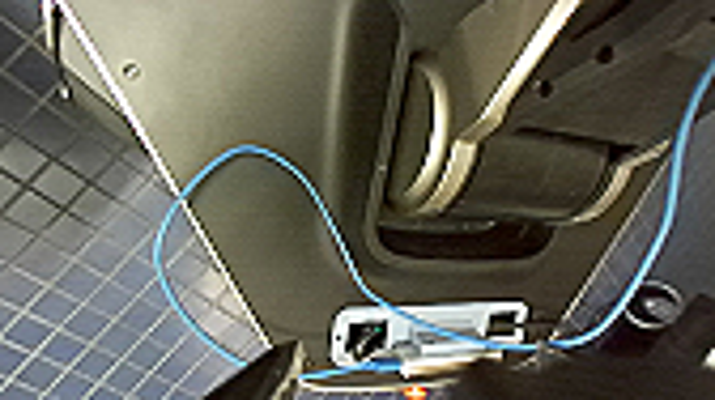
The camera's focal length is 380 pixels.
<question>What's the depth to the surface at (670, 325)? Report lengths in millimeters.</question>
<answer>963 millimeters</answer>
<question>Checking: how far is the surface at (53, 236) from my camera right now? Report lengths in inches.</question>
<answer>21.3 inches</answer>
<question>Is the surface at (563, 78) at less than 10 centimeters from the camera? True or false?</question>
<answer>false</answer>
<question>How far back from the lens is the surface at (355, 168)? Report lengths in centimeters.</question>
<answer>30.2 centimeters</answer>
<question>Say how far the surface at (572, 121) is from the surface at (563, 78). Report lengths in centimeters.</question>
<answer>4.2 centimeters</answer>
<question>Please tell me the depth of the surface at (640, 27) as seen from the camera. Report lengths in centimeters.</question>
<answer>17.3 centimeters</answer>
